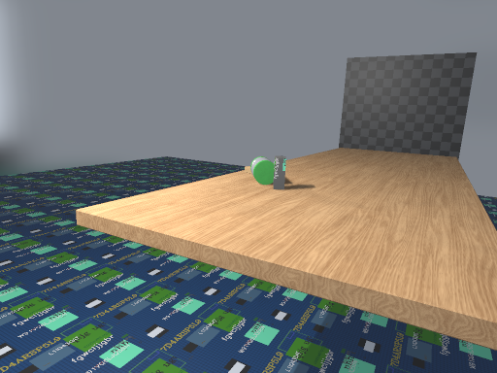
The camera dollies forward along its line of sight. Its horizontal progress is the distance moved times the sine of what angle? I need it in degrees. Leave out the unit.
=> 78
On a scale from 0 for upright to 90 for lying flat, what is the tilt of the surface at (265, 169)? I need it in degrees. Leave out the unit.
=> 0
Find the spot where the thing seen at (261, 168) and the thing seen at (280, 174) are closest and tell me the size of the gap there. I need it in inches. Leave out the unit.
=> 0.8
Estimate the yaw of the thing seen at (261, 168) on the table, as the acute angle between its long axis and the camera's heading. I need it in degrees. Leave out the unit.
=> 5
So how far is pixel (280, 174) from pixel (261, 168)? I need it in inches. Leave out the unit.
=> 2.7
